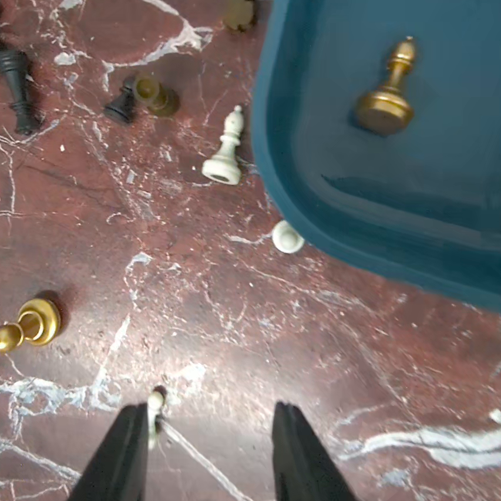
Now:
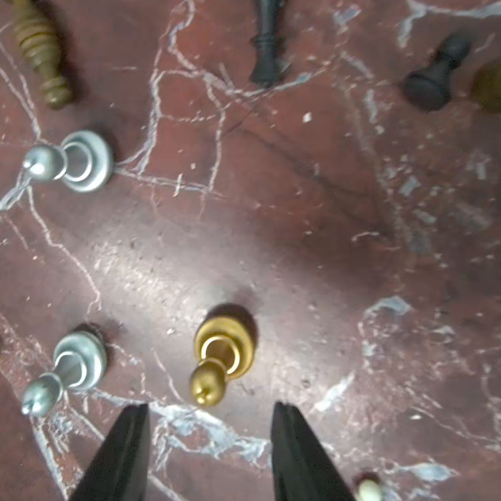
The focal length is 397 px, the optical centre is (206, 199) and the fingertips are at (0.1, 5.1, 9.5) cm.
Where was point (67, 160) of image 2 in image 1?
out of view
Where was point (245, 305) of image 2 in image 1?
[51, 288]
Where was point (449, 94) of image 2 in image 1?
[133, 114]
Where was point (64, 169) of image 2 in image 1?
out of view
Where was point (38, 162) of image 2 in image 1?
out of view
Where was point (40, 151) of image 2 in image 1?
out of view
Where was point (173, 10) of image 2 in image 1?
out of view
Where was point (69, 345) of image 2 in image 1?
out of view
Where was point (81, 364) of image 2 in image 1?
out of view
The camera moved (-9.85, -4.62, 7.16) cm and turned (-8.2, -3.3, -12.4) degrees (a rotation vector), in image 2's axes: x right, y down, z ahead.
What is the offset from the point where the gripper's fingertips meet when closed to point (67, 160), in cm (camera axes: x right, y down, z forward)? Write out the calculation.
In image 1: out of view, so can't triangulate
Depth by eye ≈ 16.4 cm
Right of the camera = (x − centre x) × depth ÷ focal length = (67 − 206) × 16.4 ÷ 397 = -5.7 cm
Down from the camera = (y − centre y) × depth ÷ focal length = (160 − 199) × 16.4 ÷ 397 = -1.6 cm
Offset = (right, down, depth) − fingertips = (-5.7, -1.6, 16.4) − (0.1, 5.1, 9.5) = (-5.8, -6.7, 6.9) cm
If I closed now, would that point be between the fingertips? no
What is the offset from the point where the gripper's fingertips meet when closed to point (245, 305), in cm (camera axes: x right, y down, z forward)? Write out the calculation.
In image 1: (51, 288)
Lens distortion: small
Without the rotation = (51, 288) rotated by (8.2, 3.3, 12.4) degrees = (70, 198)
Disparity in x = 70 − 245 = -175 px
Pixels from centre = 70 − 206 = -136 px
Depth = (focal length × move right − pixels from centre × move ahead) ÷ disparity = (397 × (-9.85) − (-136) × 7.16) ÷ (-175) = (-3910.45 − (-973.76)) ÷ (-175) = -2936.69 ÷ (-175) = 16.8 cm
Right of the camera ≈ 1.6 cm
Down from the camera ≈ 4.2 cm
Offset = (right, down, depth) − fingertips = (1.6, 4.2, 16.8) − (0.1, 5.1, 9.5) = (1.5, -0.9, 7.3) cm
If I closed now, would that point be between the fingertips? no
